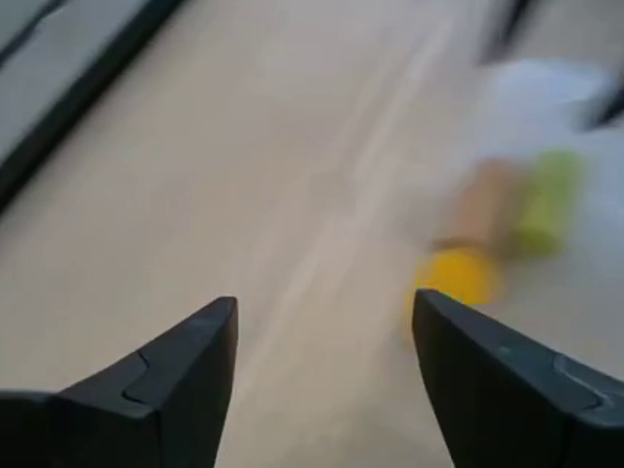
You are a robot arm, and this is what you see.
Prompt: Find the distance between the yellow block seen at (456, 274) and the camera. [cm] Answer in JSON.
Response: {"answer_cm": 22.5}

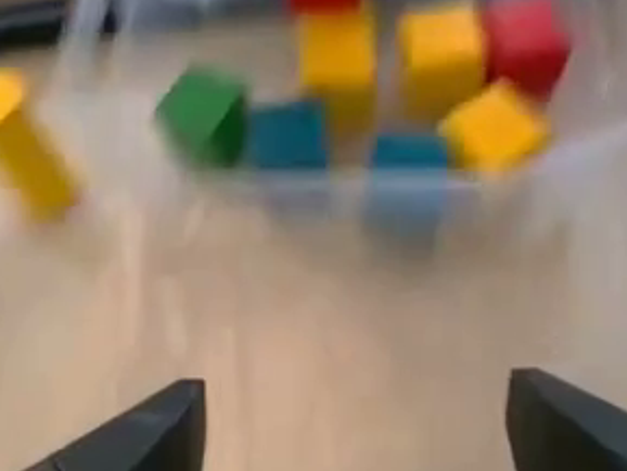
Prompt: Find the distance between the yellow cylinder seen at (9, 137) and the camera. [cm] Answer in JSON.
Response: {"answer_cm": 26.6}

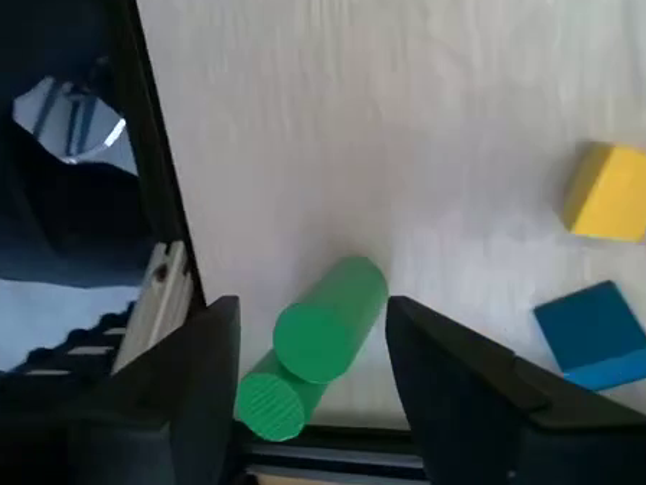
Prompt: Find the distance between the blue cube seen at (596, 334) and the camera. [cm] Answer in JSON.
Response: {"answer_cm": 18.7}

